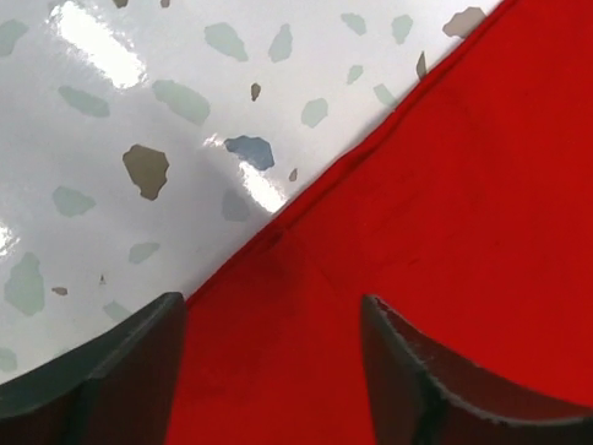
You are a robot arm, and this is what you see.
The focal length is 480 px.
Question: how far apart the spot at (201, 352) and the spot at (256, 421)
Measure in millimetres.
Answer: 41 mm.

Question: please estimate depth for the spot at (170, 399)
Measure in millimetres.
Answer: 129 mm.

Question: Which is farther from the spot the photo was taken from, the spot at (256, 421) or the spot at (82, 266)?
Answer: The spot at (256, 421).

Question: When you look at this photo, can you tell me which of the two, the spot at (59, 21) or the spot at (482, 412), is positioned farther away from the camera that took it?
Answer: The spot at (59, 21).

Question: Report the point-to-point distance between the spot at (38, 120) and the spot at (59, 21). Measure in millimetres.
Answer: 33 mm.

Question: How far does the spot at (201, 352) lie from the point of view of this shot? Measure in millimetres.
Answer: 188 mm.

